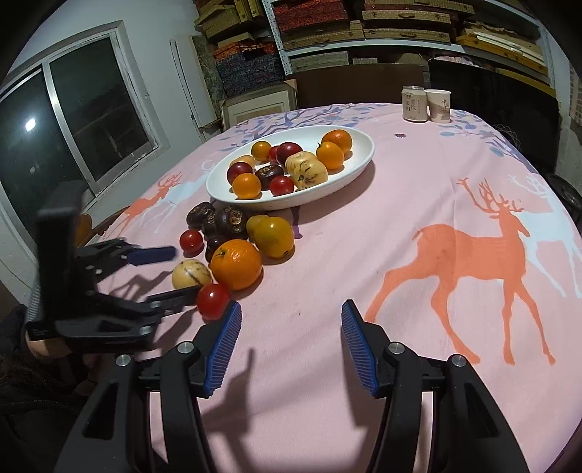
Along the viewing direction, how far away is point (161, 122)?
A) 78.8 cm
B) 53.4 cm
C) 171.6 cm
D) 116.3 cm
D
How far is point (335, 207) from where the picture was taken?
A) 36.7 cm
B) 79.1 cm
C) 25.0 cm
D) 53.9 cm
C
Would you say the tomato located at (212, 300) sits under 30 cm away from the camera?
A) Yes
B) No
A
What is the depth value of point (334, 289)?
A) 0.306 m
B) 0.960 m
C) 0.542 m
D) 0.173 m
D
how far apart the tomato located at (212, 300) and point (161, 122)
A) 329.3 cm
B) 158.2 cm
B
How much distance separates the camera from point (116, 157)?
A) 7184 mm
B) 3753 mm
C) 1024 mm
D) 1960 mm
C
